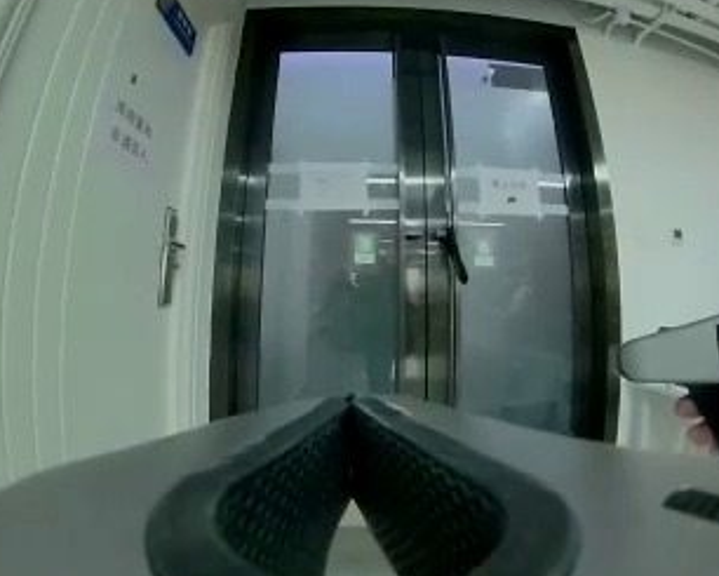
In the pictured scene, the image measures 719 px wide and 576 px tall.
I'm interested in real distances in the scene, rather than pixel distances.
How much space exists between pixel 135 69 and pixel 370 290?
4.003 feet

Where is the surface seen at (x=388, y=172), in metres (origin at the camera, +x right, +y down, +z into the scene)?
(0.140, -0.532, 1.581)

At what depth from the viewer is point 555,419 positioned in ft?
5.307

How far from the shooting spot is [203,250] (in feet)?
4.198

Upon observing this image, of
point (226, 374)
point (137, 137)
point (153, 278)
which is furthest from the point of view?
point (226, 374)

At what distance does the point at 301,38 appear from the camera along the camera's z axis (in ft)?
5.136

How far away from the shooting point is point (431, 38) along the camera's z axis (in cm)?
157.7

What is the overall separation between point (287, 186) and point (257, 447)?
160.5 centimetres

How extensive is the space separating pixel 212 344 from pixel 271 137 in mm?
995

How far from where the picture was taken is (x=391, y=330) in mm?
1580

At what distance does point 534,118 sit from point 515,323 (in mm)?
1051

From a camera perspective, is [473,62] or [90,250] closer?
[90,250]

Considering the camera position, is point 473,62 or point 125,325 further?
point 473,62

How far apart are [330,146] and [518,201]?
3.110 feet

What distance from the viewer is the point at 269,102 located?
5.120 ft

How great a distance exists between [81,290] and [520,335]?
167.2 centimetres

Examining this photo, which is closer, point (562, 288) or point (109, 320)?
point (109, 320)

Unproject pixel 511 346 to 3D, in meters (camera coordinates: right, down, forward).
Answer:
(0.700, 0.284, 1.603)

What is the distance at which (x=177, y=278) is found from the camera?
116.1 centimetres

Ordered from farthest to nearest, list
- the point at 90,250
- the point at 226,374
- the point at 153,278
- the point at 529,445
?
the point at 226,374 → the point at 153,278 → the point at 90,250 → the point at 529,445

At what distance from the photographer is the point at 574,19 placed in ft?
4.949

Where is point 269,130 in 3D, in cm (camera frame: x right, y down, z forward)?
(-43.9, -75.7, 156.4)

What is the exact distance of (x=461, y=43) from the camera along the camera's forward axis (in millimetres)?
1589
